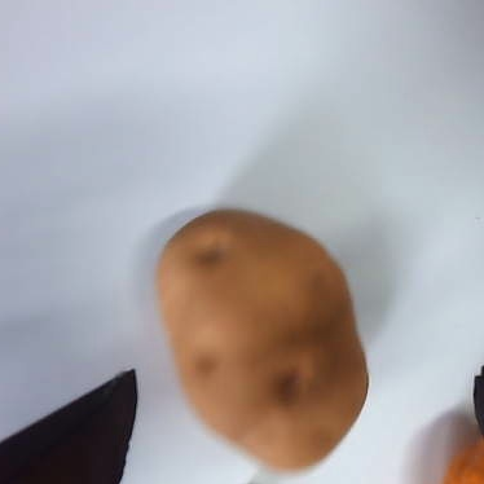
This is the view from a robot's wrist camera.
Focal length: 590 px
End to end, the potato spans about 9 cm.
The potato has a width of 6 cm.
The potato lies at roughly 18 cm from the camera.
